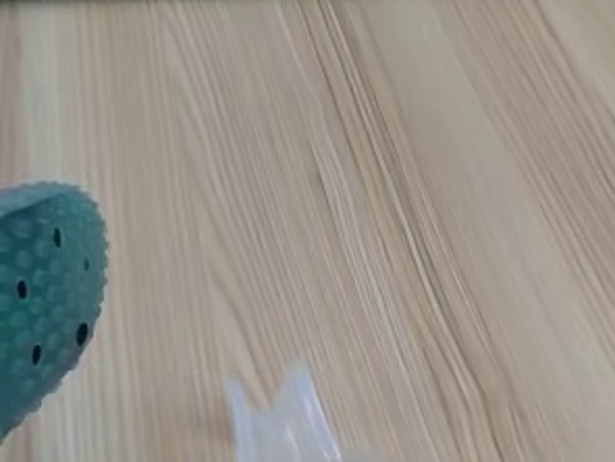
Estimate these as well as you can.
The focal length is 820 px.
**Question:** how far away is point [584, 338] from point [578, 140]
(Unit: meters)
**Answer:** 0.132 m

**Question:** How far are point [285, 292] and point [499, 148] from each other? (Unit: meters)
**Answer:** 0.150 m

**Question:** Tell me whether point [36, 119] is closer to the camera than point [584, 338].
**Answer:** nope

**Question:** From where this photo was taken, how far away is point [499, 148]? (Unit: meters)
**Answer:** 0.444 m

